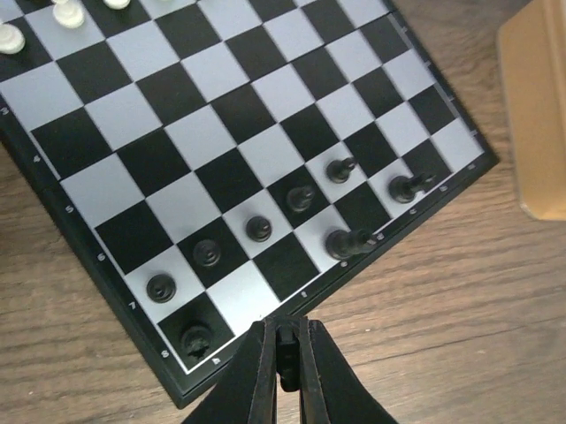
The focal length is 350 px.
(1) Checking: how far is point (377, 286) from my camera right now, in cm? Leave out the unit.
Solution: 24.1
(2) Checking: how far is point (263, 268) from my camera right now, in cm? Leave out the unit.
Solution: 20.8
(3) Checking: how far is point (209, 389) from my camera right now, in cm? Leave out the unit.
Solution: 19.3
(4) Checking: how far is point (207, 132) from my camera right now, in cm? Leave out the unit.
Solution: 21.3
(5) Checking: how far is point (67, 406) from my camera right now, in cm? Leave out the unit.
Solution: 18.7
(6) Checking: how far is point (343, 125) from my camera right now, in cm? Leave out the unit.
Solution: 23.6
